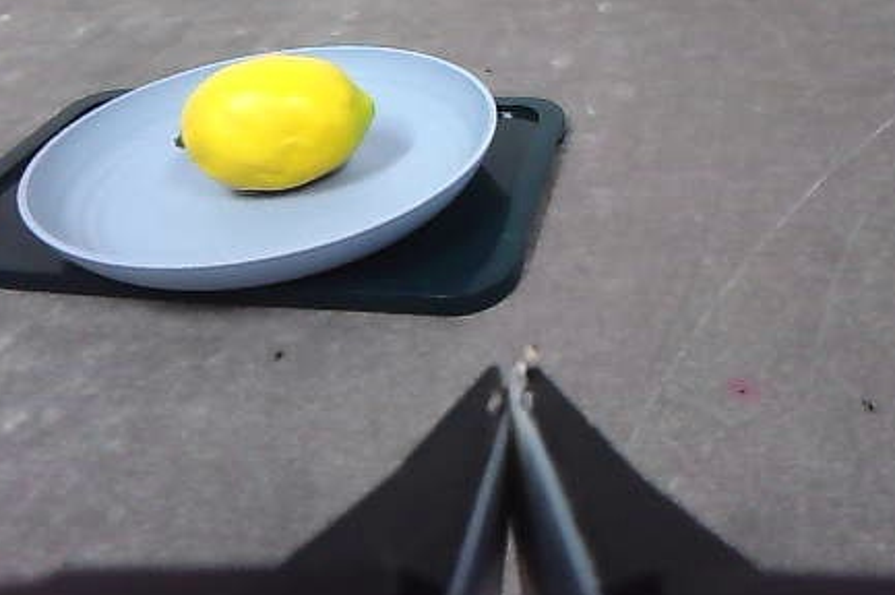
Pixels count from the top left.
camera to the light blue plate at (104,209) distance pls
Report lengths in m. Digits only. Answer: 0.409
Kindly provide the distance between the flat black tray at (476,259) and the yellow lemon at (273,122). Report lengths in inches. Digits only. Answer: 4.1
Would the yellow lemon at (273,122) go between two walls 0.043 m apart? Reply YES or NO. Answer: NO.
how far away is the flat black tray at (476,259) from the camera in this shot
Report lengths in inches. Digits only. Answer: 14.4
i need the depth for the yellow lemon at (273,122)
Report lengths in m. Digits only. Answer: 0.385
